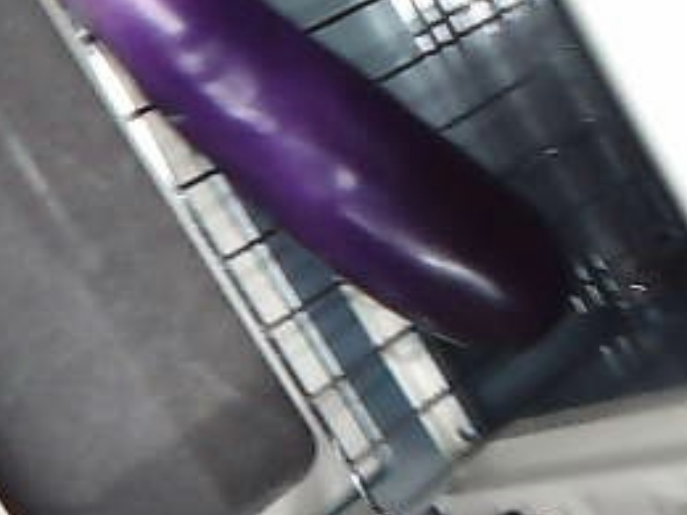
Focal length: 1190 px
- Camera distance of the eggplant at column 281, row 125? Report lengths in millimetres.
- about 307 millimetres
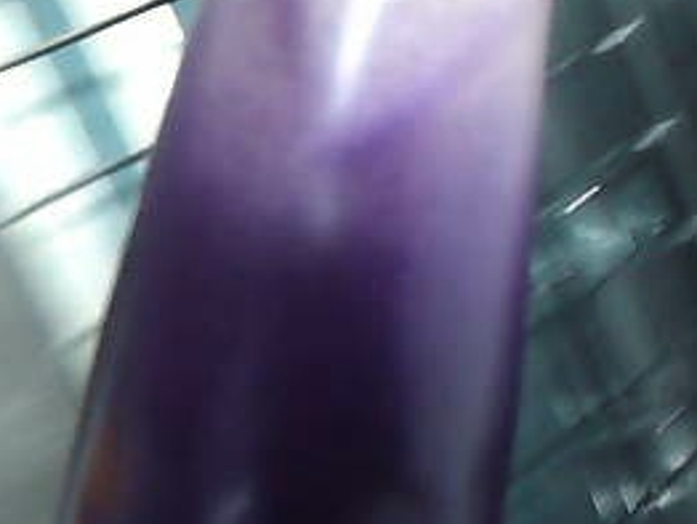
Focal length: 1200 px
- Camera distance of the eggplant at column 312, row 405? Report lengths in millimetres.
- about 84 millimetres
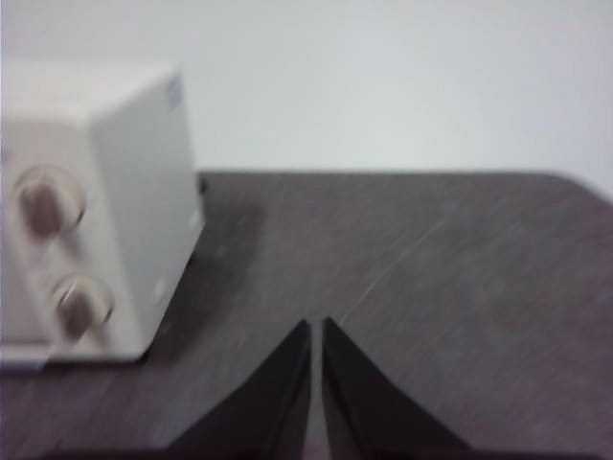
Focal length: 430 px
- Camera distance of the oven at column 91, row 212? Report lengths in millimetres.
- about 250 millimetres
